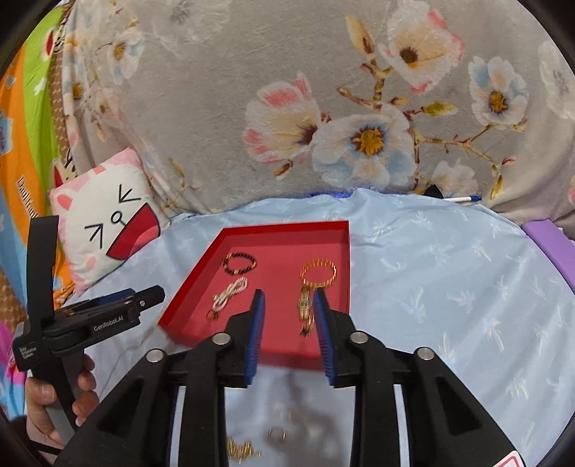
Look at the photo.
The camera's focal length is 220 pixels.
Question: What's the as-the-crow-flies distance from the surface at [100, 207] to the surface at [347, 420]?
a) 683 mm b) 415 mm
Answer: a

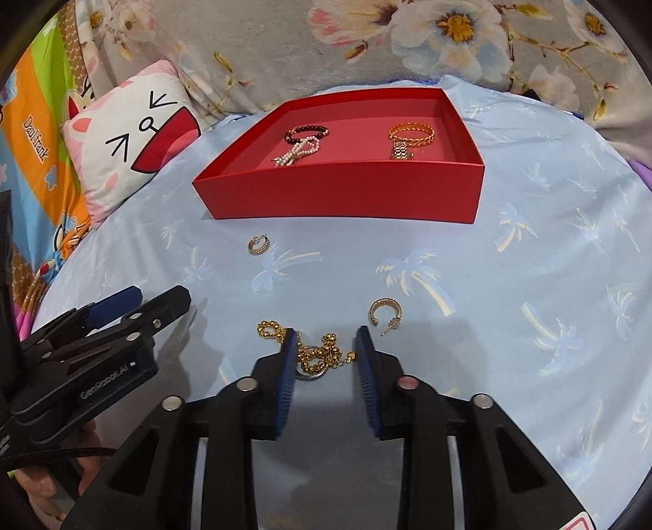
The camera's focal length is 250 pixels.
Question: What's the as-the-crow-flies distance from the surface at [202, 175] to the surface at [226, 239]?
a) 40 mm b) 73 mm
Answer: b

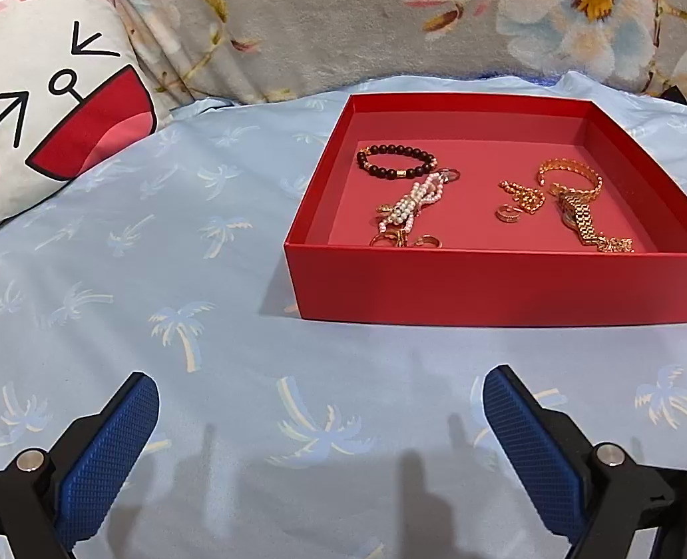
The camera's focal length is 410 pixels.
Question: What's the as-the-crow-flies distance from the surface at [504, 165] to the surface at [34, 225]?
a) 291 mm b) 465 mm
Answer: b

